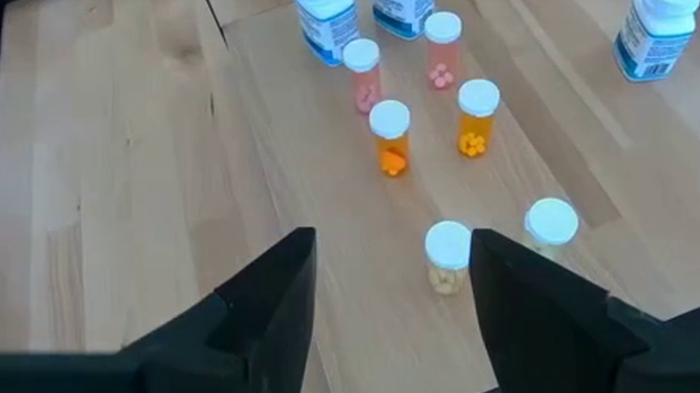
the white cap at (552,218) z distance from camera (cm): 28.2
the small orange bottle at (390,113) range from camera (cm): 33.5
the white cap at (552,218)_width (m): 0.028
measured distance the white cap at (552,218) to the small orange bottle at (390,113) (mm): 120
